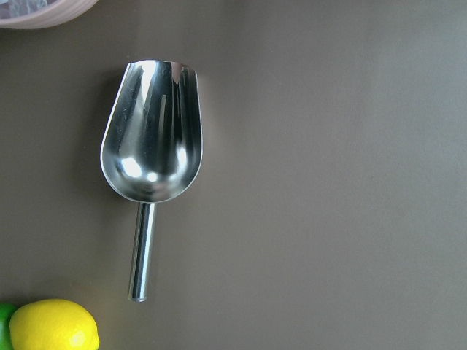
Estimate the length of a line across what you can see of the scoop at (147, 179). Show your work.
True size ≈ 8.3 cm
Endpoints: (102, 166), (185, 190)
Size in the image = sqrt((185 - 102)^2 + (190 - 166)^2) = 86 px
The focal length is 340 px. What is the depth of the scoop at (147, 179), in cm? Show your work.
Depth = focal length * true size / size in the image = 340 * 8.3 / 86 = 32.8 cm
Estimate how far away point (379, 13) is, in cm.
35.1
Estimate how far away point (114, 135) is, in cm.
33.5
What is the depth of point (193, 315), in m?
0.383
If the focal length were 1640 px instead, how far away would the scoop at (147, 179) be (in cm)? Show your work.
Depth = focal length * true size / size in the image = 1640 * 8.3 / 86 = 158.3 cm
